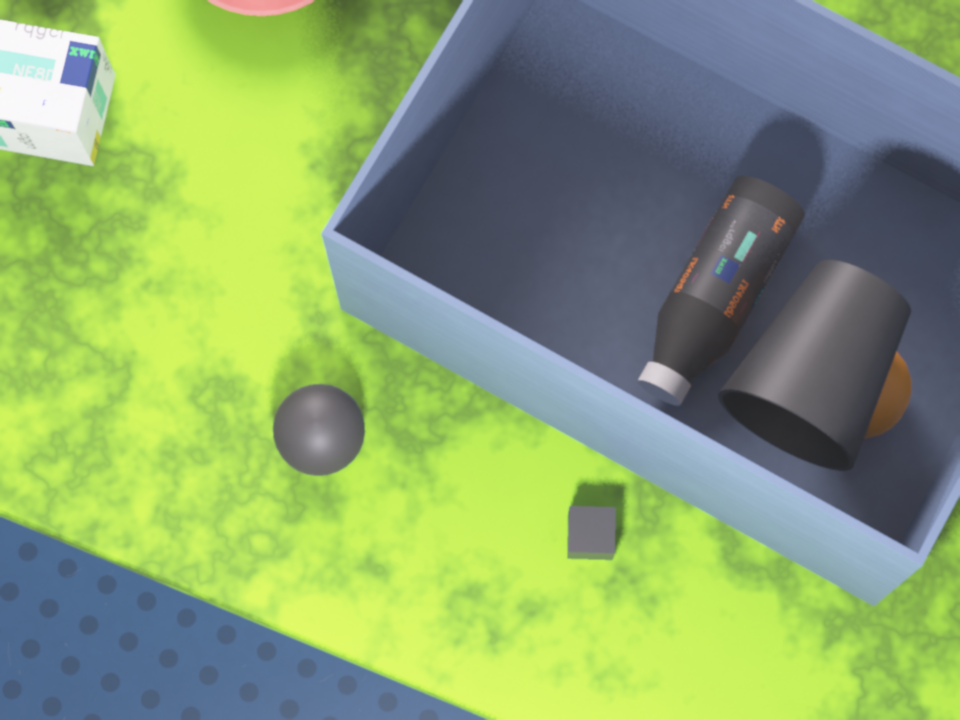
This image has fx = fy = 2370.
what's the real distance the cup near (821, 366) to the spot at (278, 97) about 1.4 ft
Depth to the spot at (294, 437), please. about 4.7 ft
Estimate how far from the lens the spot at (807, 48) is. about 4.6 ft
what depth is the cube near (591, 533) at about 4.7 ft
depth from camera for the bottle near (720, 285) about 4.7 ft
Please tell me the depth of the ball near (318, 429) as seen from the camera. about 4.7 ft
